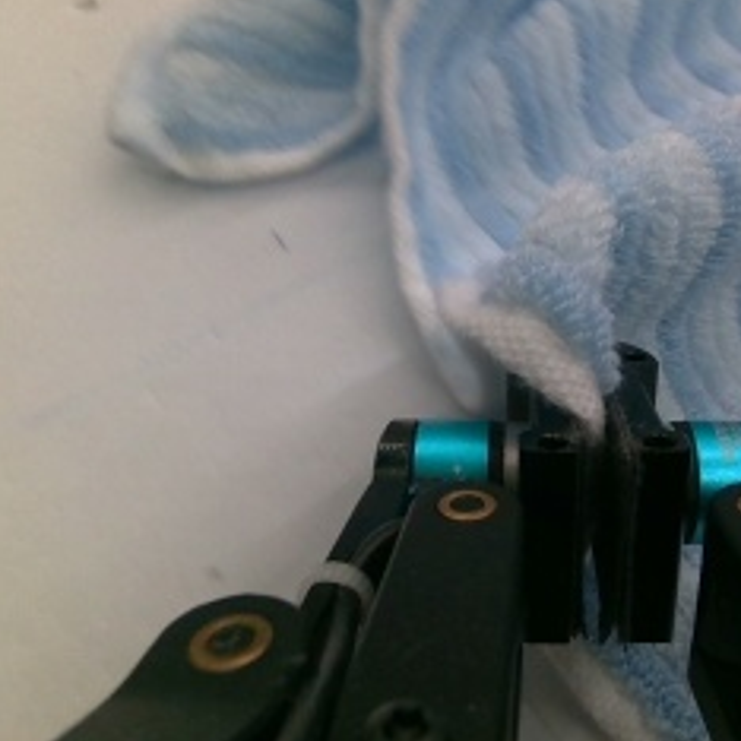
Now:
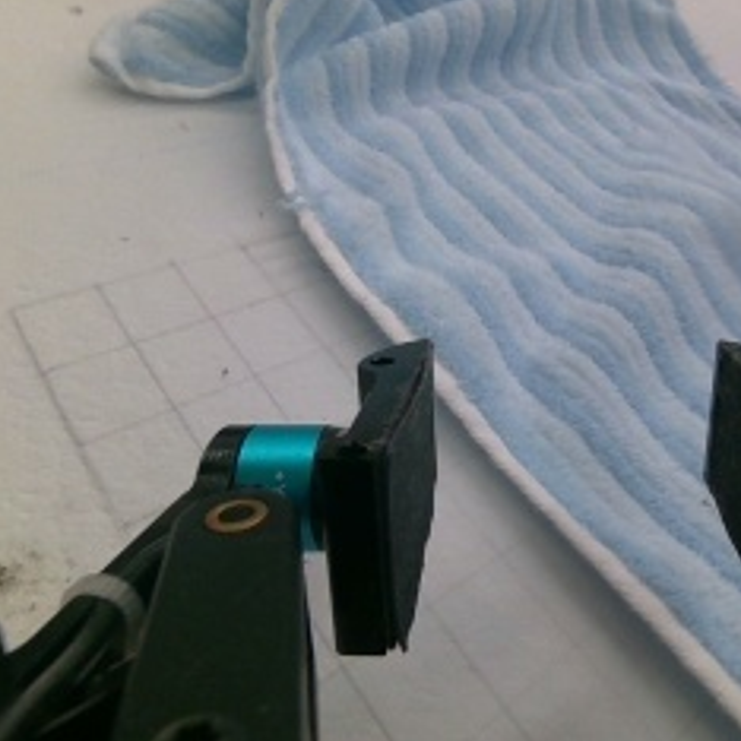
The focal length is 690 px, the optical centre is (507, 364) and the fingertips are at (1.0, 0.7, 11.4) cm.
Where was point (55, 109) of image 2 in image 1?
[70, 238]
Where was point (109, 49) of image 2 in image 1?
[138, 109]
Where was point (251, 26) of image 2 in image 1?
[365, 18]
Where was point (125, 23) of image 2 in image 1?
[157, 53]
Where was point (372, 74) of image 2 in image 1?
[582, 63]
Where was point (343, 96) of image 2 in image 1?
[540, 121]
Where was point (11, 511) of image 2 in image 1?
out of view
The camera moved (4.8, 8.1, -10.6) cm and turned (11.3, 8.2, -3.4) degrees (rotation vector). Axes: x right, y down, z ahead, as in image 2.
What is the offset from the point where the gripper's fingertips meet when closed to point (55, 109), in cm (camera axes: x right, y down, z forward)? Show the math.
In image 1: (70, 238)
Lens distortion: small
Corrected for the turn = (70, 238) rotated by (-11.3, -8.2, 3.4) degrees = (-66, 339)
Disparity in y = 339 - 109 = 230 px
Pixels from centre = 339 - 364 = -25 px
Depth = (focal length * move down - pixels from centre * move ahead) / disparity = (690 * 8.1 - (-25) * (-10.6)) / 230 = (5589 - 265) / 230 = 5324 / 230 = 23.1 cm
Right of the camera ~ -15.3 cm
Down from the camera ~ -8.6 cm
From the fingertips = (right, down, depth) - fingertips = (-15.3, -8.6, 23.1) - (1.0, 0.7, 11.4) = (-16.3, -9.3, 11.7) cm
Between the fingers? no
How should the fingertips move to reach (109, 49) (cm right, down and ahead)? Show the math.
In image 1: (138, 109)
Lens distortion: small
Corrected for the turn = (138, 109) rotated by (-11.3, -8.2, 3.4) degrees = (39, 215)
Disparity in y = 215 - 49 = 166 px
Pixels from centre = 215 - 364 = -149 px
Depth = (focal length * move down - pixels from centre * move ahead) / disparity = (690 * 8.1 - (-149) * (-10.6)) / 166 = (5589 - 1579.4) / 166 = 4009.6 / 166 = 24.2 cm
Right of the camera ~ -14.1 cm
Down from the camera ~ -11.2 cm
From the fingertips = (right, down, depth) - fingertips = (-14.1, -11.2, 24.2) - (1.0, 0.7, 11.4) = (-15.1, -11.9, 12.8) cm
Between the fingers? no
